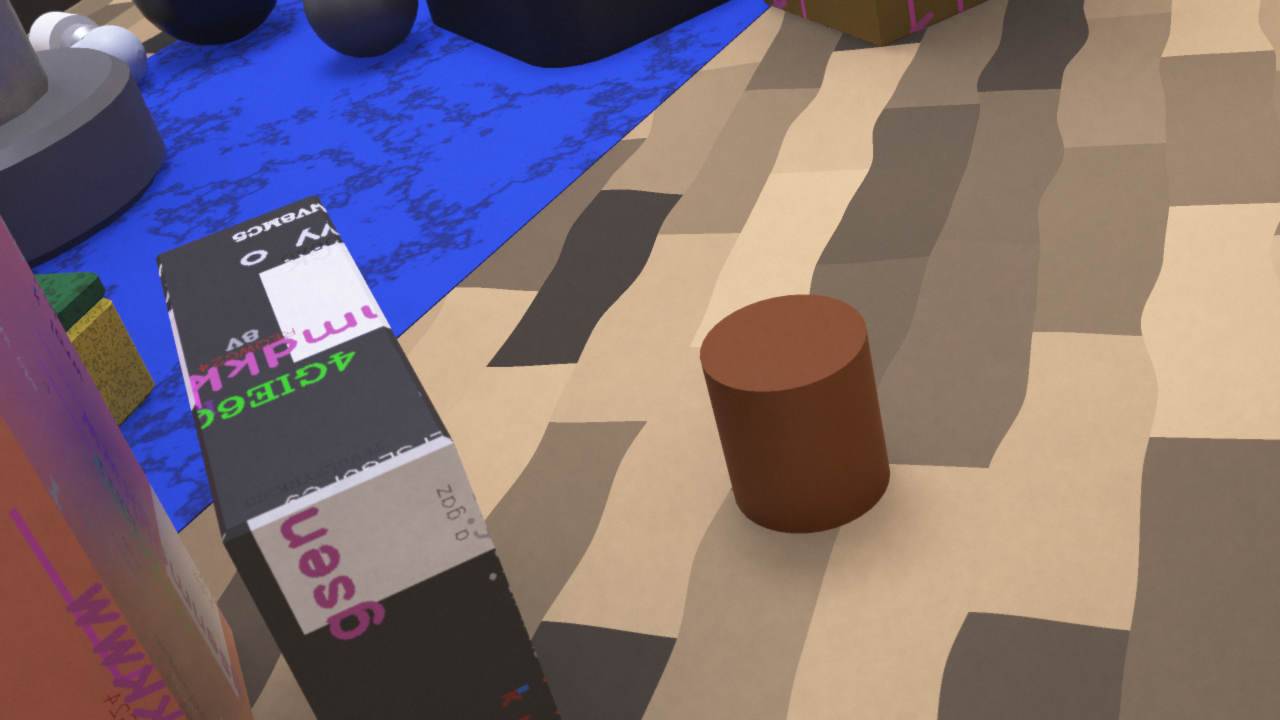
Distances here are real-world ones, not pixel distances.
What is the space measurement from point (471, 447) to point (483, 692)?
0.113m

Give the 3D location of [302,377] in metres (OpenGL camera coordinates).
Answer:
(-0.040, -0.002, -0.159)

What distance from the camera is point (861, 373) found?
0.215 meters

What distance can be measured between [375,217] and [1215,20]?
0.747 ft

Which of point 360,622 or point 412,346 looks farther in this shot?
point 412,346

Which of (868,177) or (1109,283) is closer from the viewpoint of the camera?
(1109,283)

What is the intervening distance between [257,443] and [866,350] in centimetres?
10.4

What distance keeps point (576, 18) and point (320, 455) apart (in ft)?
0.980

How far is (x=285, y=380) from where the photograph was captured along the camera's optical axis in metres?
0.160

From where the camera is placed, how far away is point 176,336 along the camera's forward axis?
17.7 cm

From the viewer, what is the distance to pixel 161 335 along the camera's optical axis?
34.0 cm

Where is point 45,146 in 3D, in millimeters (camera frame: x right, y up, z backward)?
(-169, 61, -384)

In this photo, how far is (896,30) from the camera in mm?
383

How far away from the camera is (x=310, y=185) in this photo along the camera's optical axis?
1.305 feet

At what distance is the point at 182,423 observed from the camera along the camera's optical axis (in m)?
0.302

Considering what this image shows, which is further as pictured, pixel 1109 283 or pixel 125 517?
pixel 1109 283

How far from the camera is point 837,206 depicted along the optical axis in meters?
0.315
